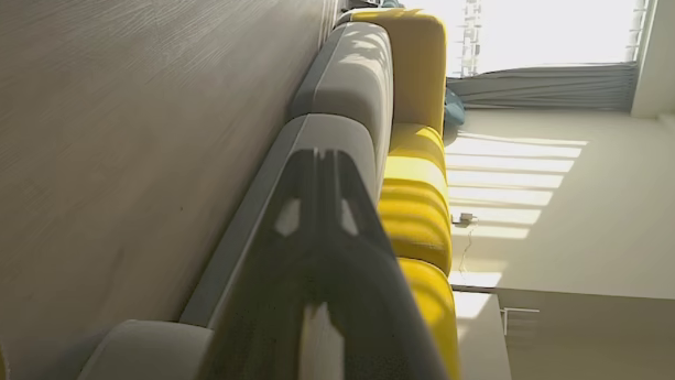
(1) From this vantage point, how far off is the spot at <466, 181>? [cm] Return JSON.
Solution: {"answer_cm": 334}
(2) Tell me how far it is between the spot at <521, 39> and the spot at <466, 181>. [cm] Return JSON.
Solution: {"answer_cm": 150}
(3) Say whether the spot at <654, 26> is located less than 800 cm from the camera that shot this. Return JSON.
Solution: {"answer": true}
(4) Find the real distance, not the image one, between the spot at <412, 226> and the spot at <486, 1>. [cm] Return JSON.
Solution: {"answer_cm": 240}
